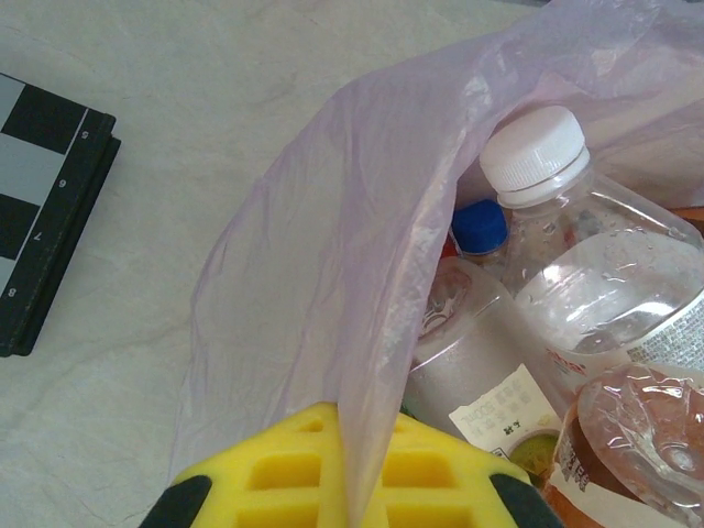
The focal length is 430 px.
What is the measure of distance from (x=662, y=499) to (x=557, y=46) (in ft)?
0.443

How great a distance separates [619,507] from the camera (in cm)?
13.0

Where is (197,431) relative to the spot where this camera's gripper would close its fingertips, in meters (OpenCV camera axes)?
(-0.115, 0.093, 0.239)

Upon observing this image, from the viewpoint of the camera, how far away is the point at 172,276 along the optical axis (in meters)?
0.350

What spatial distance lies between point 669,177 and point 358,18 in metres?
0.384

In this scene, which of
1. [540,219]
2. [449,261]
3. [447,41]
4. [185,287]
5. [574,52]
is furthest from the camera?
[447,41]

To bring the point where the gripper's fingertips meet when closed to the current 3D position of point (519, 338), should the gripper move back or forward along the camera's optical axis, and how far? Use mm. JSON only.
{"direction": "forward", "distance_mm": 61}

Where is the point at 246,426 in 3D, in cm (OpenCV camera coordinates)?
(-7.5, 12.2, 32.7)

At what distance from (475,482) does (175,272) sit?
0.332m

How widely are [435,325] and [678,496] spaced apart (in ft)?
0.276

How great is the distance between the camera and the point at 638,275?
145 mm

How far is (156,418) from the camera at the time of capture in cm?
32.8

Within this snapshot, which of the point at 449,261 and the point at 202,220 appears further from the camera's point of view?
the point at 202,220

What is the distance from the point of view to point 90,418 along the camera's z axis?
312 millimetres

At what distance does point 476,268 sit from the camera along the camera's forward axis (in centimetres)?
16.4

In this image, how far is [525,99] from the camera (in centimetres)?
13.2

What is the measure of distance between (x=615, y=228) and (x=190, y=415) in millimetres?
313

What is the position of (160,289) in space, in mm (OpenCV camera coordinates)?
(-149, 20, 345)

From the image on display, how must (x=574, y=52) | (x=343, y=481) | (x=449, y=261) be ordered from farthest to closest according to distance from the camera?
(x=449, y=261)
(x=574, y=52)
(x=343, y=481)

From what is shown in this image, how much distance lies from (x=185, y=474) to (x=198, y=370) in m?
0.301

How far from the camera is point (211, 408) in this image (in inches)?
13.20

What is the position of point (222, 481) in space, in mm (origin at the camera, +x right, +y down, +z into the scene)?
(-18, 31, 62)

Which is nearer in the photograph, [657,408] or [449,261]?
[657,408]

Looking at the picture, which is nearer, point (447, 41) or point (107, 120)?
point (107, 120)

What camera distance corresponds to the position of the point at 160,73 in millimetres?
376

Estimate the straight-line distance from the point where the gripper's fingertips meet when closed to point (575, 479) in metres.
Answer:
0.095

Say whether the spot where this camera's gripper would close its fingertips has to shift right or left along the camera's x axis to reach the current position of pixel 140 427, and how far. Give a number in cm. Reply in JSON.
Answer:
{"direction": "left", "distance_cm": 15.5}
